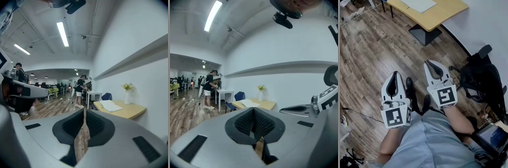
**Question:** Work out which of the spot at <284, 95> and the small white table @ <225, 91> is closer to the camera.
**Answer:** The spot at <284, 95>

**Question:** Work out which of the blue chair @ <239, 96> and the spot at <264, 99> is closer to the camera.
**Answer:** The spot at <264, 99>

**Question:** Work out which of the spot at <228, 47> and the spot at <291, 109> is closer to the camera.
**Answer:** The spot at <291, 109>

**Question:** Work out which of the spot at <251, 67> and the spot at <280, 90> is closer to the camera.
**Answer:** The spot at <280, 90>

**Question:** Please determine how far apart the small white table @ <225, 91> and the spot at <284, 95> are. Give it in centimetres. No need to be exact.
**Answer:** 190 centimeters

**Question:** Work out how far the spot at <291, 50> is from the camera's viewpoint. Give it in centimetres. No need to be exact.
**Answer:** 66 centimeters

**Question:** Now find how far the blue chair @ <239, 96> is from the spot at <228, 47>. Give it in centimetres. No need to be exact.
**Answer:** 292 centimeters

